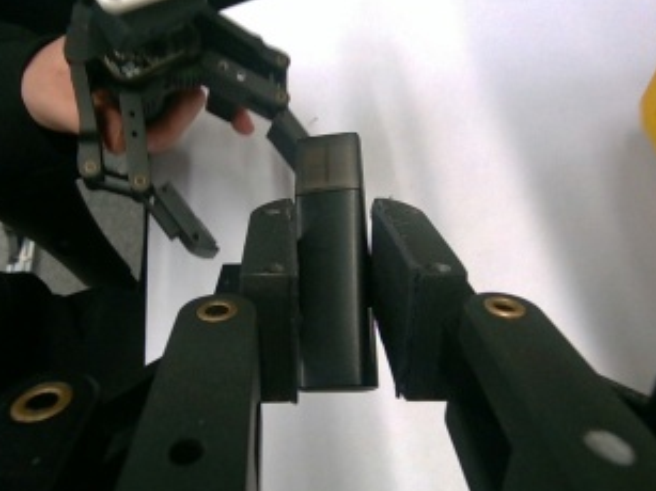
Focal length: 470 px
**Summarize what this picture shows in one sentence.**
A black gripper holds a dark rectangular object with a translucent end above a white surface, while a person's hand holds a second black gripper at the upper left.

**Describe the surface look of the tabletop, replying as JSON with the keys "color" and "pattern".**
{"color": "white", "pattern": "plain"}

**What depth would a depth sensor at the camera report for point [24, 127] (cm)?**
27.2 cm

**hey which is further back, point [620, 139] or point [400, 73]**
Point [400, 73]

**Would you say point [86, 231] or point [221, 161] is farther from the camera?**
Point [86, 231]

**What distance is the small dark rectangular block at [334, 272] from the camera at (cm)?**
9.4 cm

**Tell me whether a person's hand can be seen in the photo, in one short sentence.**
Yes, a person's hand is visible at the upper left.

